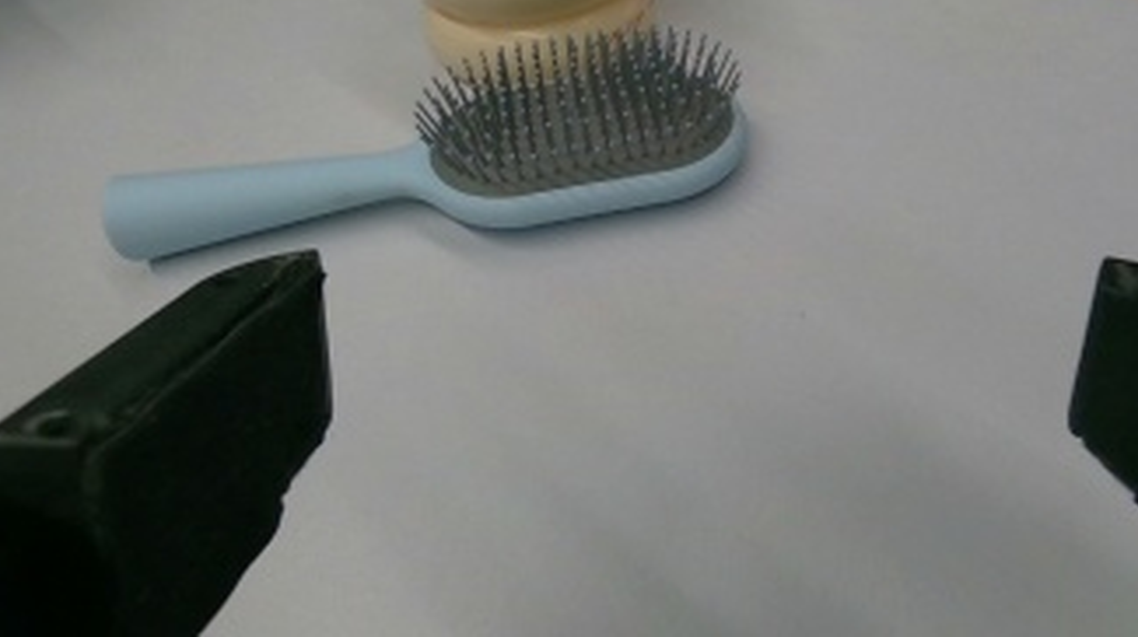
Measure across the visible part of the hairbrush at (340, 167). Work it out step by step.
True span ≈ 22.1 cm
Opposite edges: (102, 209), (733, 98)
Apparent span = √((733 - 102)² + (209 - 98)²) = 641 px
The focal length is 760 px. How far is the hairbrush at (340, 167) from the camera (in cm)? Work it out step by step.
Distance from the camera = focal length × true span / apparent span = 760 × 22.1 / 641 = 26.2 cm
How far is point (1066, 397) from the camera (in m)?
0.197
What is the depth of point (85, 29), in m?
0.403
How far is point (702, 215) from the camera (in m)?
0.261
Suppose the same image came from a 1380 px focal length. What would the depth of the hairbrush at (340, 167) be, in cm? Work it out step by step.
Distance from the camera = focal length × true span / apparent span = 1380 × 22.1 / 641 = 47.6 cm
